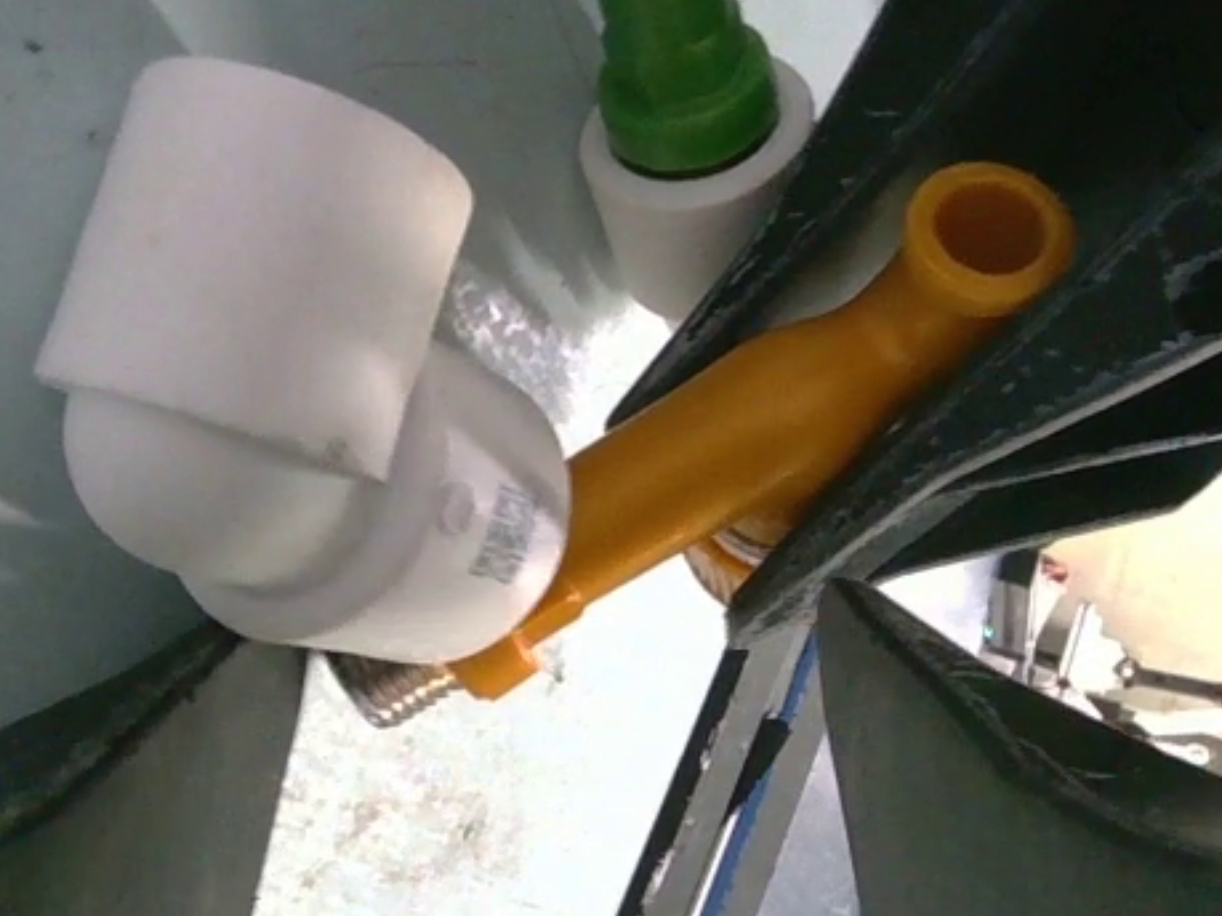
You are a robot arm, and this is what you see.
<question>Which way should the camera pan to push the white elbow fitting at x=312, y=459 out of the frame as quickly as possible: right or left?
[A] right
[B] left</question>
<answer>A</answer>
<question>A person faces the camera. To push the white elbow fitting toward the orange faucet, which way should they slide it, their right or left?
[A] left
[B] right</question>
<answer>A</answer>
<question>Consider two claims. First: the white elbow fitting is farther from the lens than the orange faucet. Second: the orange faucet is farther from the lens than the white elbow fitting. Which one is wrong, the second claim or the first claim?
[A] the second claim
[B] the first claim</question>
<answer>B</answer>
